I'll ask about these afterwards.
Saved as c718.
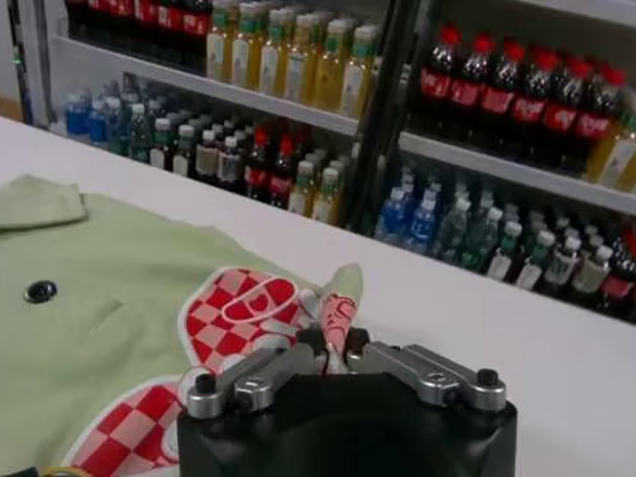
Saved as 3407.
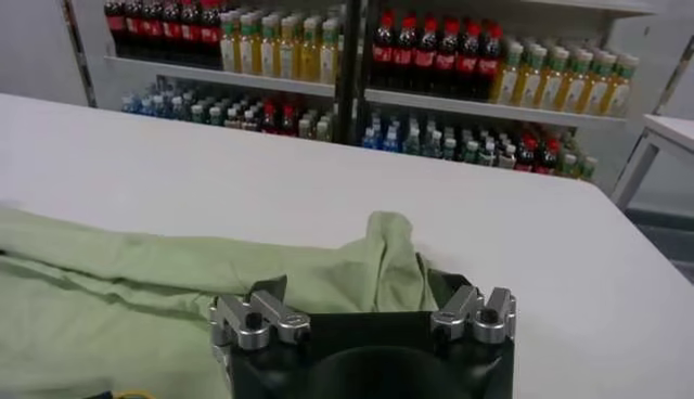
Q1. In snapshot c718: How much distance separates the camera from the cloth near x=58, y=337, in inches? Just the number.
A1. 8.7

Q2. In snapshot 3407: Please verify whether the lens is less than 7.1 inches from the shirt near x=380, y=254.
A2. no

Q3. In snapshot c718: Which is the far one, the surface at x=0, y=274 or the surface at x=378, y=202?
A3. surface at x=378, y=202

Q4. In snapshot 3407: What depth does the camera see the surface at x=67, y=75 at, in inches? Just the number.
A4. 80.3

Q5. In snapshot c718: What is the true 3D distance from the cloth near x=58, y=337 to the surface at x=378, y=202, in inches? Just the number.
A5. 39.0

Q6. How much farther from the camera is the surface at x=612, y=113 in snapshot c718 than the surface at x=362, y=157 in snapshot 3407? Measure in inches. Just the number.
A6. 13.1

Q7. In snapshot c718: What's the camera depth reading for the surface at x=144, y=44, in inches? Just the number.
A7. 44.4

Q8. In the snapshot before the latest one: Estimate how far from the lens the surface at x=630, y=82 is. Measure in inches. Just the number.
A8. 44.4

